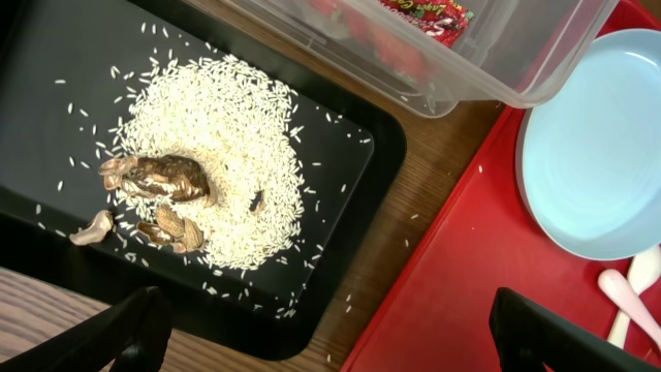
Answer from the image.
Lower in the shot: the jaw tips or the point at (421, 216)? The jaw tips are lower in the shot.
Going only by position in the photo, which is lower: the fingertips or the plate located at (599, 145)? In the photo, the fingertips appear lower than the plate located at (599, 145).
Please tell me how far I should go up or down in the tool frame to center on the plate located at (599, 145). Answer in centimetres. It's 2.1cm down in the gripper's frame.
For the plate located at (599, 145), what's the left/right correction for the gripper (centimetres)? About 23.2cm to the right, I think.
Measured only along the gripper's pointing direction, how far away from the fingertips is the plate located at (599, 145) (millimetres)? 203mm ahead.
